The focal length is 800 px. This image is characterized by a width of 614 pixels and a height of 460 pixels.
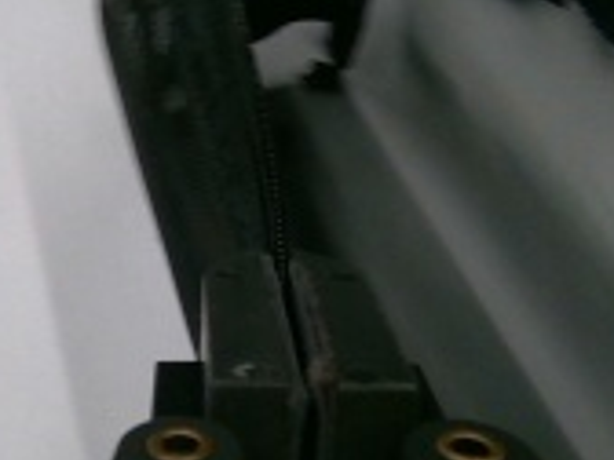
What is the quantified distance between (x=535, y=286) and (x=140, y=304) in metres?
0.092

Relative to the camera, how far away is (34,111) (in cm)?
20.9

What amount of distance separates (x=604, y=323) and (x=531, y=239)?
26 millimetres

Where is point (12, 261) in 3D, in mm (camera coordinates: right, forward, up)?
(-71, 185, -7)

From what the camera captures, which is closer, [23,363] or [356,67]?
[23,363]

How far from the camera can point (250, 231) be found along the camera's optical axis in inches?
4.90

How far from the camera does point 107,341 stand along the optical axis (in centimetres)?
17.7

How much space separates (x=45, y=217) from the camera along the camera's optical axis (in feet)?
0.631

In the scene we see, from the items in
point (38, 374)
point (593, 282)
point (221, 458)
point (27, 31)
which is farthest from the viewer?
point (27, 31)

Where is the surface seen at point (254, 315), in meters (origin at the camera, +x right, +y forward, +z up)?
(-0.006, 0.089, -0.010)

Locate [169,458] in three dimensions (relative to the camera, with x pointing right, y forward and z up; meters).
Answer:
(-0.012, 0.068, -0.020)

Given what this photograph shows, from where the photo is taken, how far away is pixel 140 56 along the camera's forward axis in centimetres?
14.0

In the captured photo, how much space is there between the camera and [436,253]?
19.9 cm

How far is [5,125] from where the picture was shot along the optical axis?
0.206 m

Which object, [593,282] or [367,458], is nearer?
[367,458]

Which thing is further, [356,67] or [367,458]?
[356,67]

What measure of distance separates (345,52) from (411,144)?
3.3cm

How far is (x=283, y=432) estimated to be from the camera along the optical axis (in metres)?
0.076

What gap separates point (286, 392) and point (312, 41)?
0.551ft

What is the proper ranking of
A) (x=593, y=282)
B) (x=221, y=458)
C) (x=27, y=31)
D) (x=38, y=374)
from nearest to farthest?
(x=221, y=458) < (x=38, y=374) < (x=593, y=282) < (x=27, y=31)

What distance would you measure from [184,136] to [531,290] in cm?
9.9

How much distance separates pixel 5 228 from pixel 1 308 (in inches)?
0.88

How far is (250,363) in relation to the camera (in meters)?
0.080
